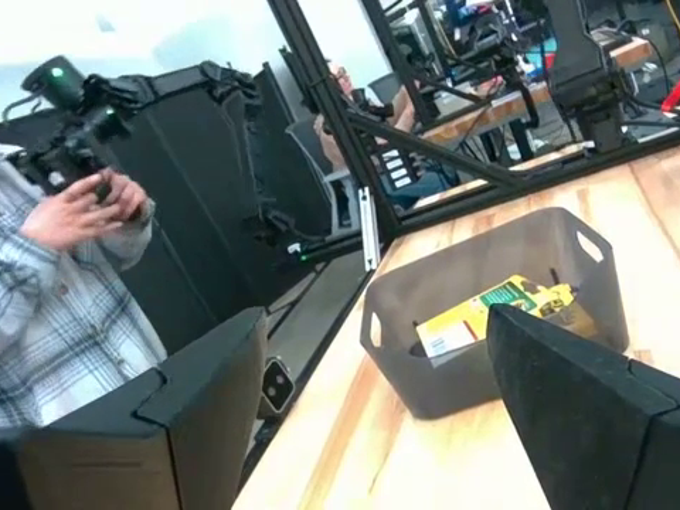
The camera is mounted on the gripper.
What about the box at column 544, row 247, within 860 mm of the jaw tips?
Yes.
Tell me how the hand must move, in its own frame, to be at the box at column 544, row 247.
180 mm right; 88 mm down; 311 mm forward.
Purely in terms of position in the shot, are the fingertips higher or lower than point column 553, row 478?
Higher.
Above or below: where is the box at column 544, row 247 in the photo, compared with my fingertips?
Above.
